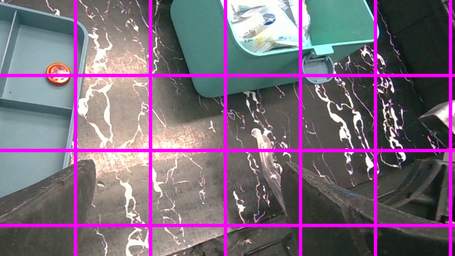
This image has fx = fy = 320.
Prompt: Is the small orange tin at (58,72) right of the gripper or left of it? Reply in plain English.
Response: I'm going with left.

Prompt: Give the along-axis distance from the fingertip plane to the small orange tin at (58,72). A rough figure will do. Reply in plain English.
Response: 192 mm along the approach axis.

